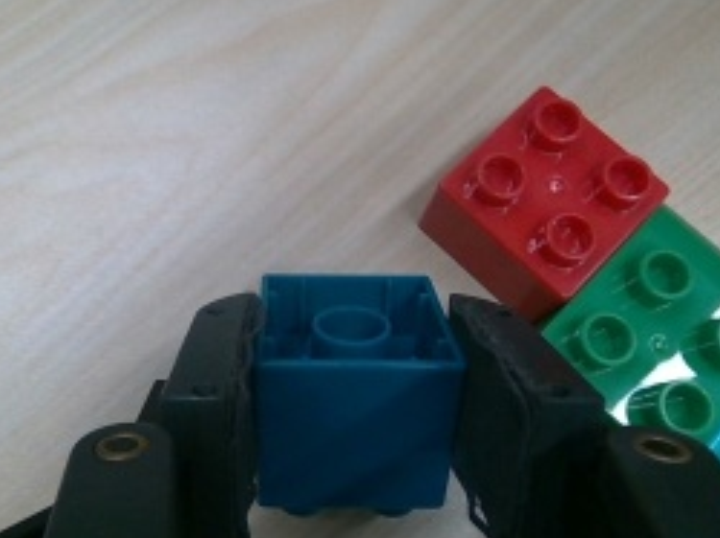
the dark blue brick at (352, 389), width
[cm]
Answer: It's about 2.7 centimeters across.
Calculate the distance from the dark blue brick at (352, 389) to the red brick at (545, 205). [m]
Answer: approx 0.057 meters
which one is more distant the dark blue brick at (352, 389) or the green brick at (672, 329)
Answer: The green brick, I'd say.
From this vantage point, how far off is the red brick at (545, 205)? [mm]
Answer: Around 114 millimeters.
